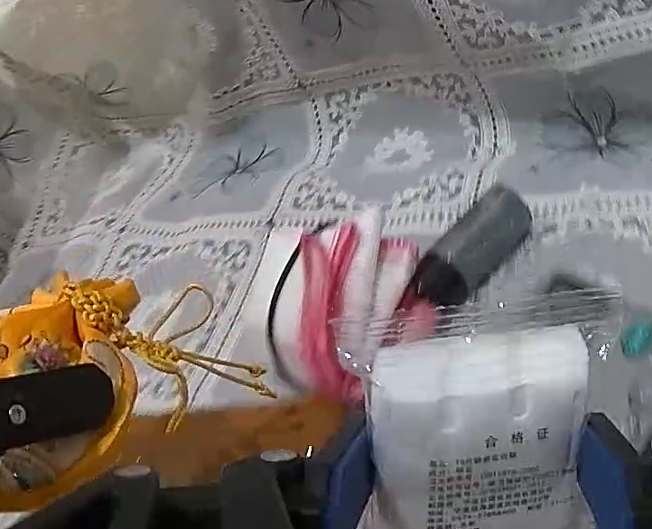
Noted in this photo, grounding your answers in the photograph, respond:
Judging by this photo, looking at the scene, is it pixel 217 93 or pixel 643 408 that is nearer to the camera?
pixel 643 408

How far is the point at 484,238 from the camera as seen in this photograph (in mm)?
308

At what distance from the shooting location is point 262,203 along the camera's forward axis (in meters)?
0.430

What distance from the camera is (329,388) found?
0.890ft

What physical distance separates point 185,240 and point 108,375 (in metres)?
0.251

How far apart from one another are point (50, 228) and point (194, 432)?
304mm

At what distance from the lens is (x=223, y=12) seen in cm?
41.8

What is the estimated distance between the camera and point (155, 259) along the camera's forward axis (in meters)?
0.437

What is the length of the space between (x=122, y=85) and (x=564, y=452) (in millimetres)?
462

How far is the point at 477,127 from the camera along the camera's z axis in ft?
1.303

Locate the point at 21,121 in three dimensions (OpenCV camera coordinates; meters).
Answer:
(-0.257, -0.114, 0.512)

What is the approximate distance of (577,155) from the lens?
350mm

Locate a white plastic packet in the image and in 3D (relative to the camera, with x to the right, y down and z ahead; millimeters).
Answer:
[478,446], at (29, 36, 127)

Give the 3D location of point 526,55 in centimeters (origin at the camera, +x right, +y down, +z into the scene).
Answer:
(10.4, -11.3, 33.8)

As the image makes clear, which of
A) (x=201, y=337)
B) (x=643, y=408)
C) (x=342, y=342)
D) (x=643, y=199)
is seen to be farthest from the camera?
(x=201, y=337)

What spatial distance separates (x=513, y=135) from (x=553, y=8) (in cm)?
8.6

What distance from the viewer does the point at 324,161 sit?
1.436 ft

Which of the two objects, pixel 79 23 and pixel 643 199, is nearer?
pixel 643 199
